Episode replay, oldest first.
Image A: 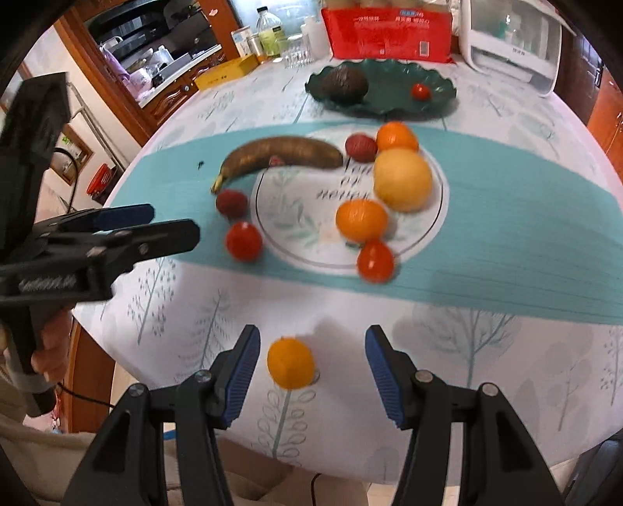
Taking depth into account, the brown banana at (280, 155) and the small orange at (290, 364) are 0.203 m apart.
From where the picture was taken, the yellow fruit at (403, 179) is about 0.161 m away.
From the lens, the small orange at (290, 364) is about 0.142 m away.
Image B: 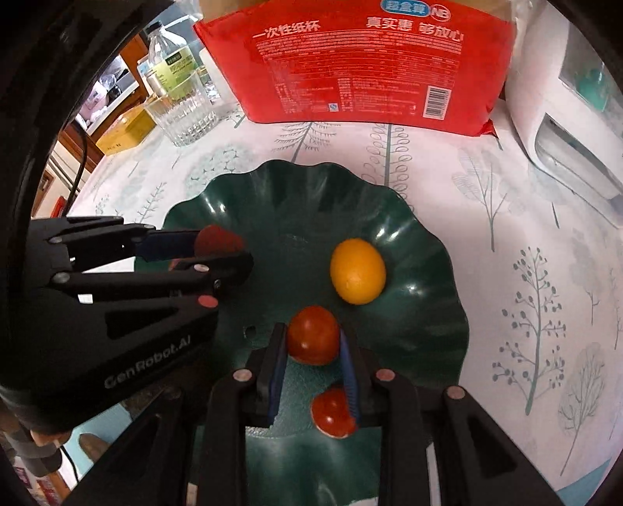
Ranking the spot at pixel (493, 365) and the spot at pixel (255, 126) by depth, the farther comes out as the spot at pixel (255, 126).
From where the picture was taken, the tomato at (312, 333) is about 0.109 m away.
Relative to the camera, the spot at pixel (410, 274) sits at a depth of 0.130 m.
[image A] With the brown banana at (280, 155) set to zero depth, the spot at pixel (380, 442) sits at -0.104 m.
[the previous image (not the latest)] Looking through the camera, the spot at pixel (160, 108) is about 1.004 m away.
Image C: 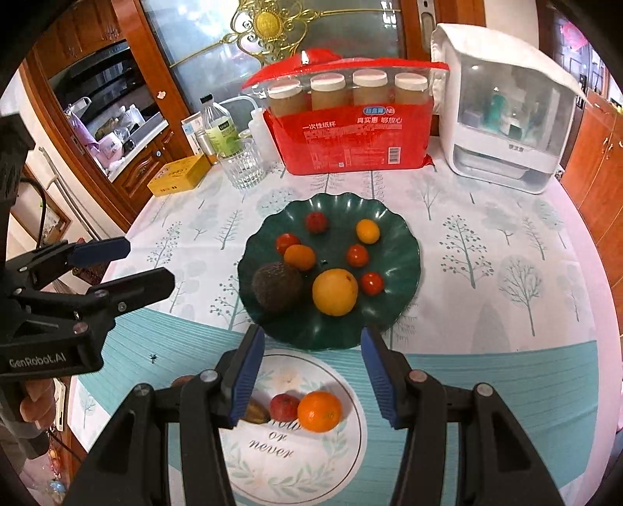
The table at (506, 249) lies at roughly 0.276 m from the camera.
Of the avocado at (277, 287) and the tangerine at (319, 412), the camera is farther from the avocado.
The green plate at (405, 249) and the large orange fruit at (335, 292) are 0.117 m apart.
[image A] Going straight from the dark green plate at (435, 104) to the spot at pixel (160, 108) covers 1.569 m.
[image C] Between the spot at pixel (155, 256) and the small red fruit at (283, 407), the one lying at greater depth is the spot at pixel (155, 256).
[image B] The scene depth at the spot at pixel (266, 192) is 0.171 m.
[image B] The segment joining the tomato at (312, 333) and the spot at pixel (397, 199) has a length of 0.095 m.
